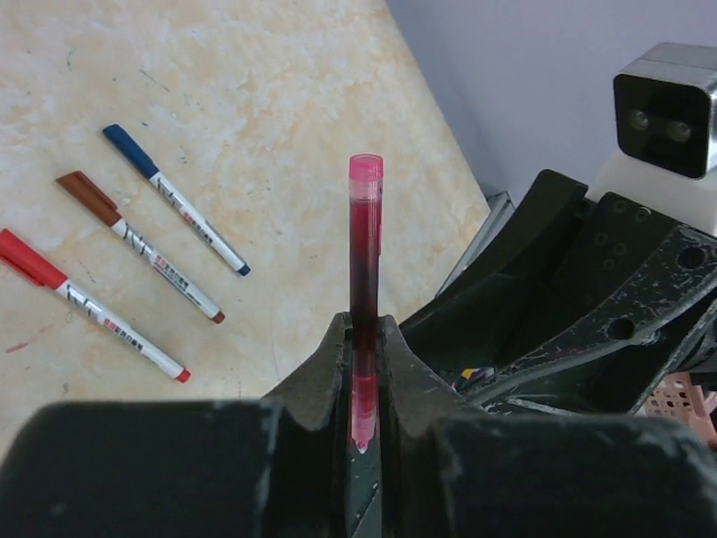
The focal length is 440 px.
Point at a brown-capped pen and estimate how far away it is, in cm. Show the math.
Location: (75, 182)
Opposite edges: (67, 174), (224, 316)
Size in the image = sqrt((224 - 67)**2 + (316 - 174)**2) = 212 px
Physical size ~ 13.8 cm
Depth = focal length * physical size / size in the image = 440 * 13.8 / 212 = 28.6 cm
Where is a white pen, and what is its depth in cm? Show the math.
Location: (115, 133)
Opposite edges: (109, 127), (247, 274)
Size in the image = sqrt((247 - 109)**2 + (274 - 127)**2) = 202 px
Physical size ~ 14.1 cm
Depth = focal length * physical size / size in the image = 440 * 14.1 / 202 = 30.7 cm
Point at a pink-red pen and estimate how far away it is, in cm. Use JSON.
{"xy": [16, 252], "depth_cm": 24.8}
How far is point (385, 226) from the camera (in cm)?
49.5
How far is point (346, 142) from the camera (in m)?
0.474
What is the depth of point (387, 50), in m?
0.560
